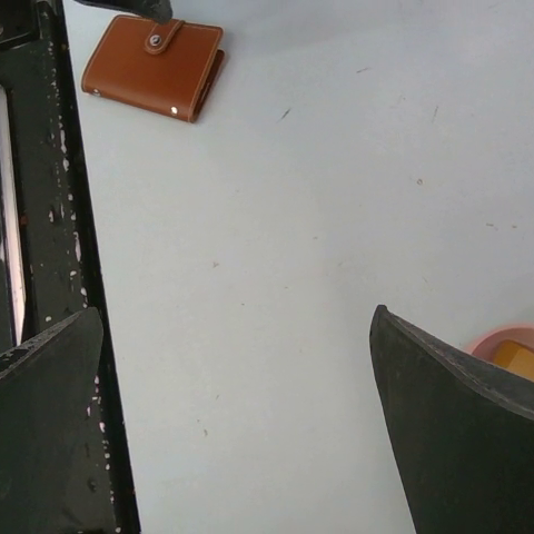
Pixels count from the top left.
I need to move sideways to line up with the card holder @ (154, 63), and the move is 0.067 meters to the left.
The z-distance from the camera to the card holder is 0.392 meters.
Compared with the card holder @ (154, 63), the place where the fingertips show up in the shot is lower.
